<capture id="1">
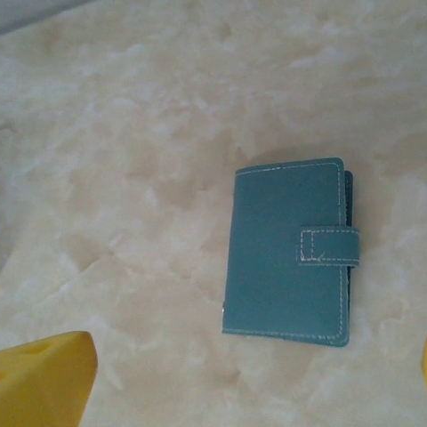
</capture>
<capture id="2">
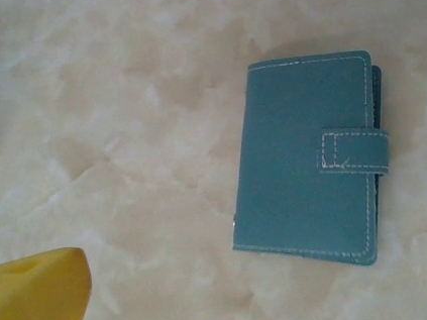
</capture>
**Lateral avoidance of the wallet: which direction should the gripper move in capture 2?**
left

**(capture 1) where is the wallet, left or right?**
right

